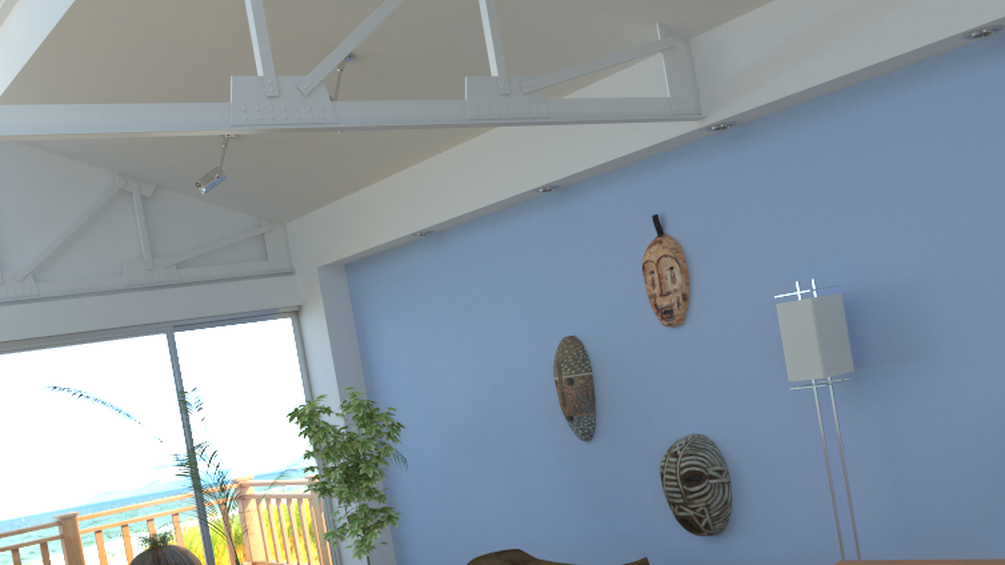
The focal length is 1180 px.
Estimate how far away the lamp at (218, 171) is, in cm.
638.4
